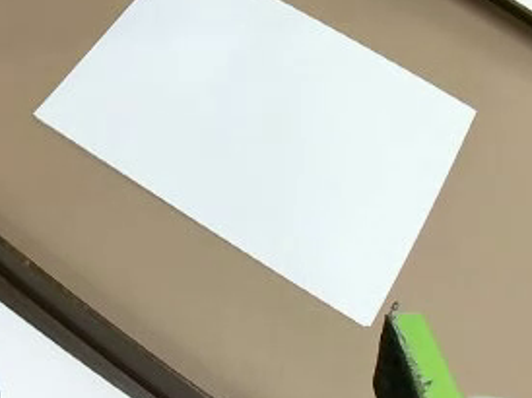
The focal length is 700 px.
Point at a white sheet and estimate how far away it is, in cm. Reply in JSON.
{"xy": [292, 140], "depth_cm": 54.4}
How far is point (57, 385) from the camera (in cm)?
45.2
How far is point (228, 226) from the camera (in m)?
0.511
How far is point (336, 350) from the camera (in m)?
0.474
